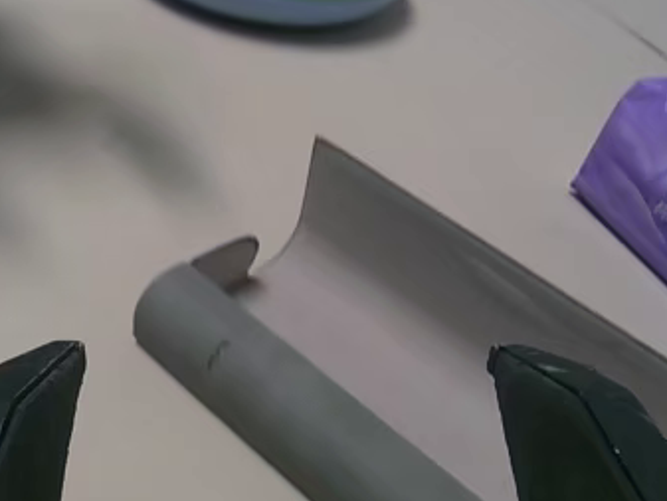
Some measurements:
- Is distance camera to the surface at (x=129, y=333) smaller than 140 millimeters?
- nope
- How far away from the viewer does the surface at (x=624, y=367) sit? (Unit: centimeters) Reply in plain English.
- Seen from the camera, the surface at (x=624, y=367) lies at a depth of 24.6 centimeters.
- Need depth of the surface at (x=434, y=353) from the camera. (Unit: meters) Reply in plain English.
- Seen from the camera, the surface at (x=434, y=353) lies at a depth of 0.284 meters.
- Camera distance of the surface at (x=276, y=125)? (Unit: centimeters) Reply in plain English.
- The surface at (x=276, y=125) has a depth from the camera of 37.9 centimeters.
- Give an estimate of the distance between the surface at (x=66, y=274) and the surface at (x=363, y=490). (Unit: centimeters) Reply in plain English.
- The surface at (x=66, y=274) and the surface at (x=363, y=490) sit about 12.7 centimeters from each other.
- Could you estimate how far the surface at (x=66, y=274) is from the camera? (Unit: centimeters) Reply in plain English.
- Along the camera's viewing axis, the surface at (x=66, y=274) is 26.4 centimeters out.
